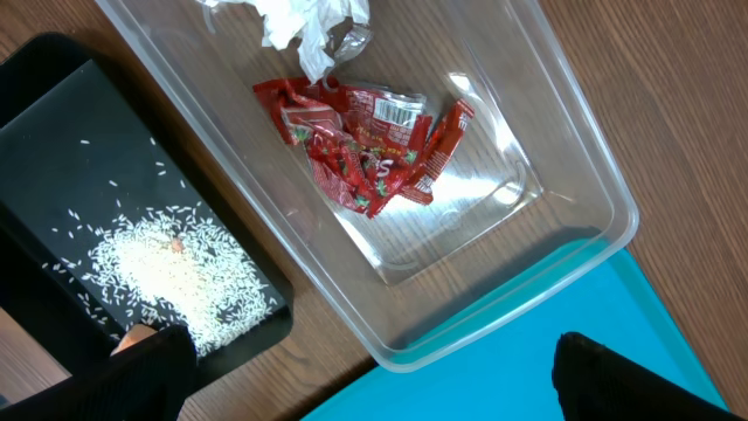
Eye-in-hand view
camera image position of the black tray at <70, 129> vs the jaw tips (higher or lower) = higher
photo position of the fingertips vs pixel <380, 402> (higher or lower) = higher
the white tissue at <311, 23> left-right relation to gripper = left
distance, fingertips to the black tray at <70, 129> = 327mm
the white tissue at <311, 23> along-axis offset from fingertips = 190mm
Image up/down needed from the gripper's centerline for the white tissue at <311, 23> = up
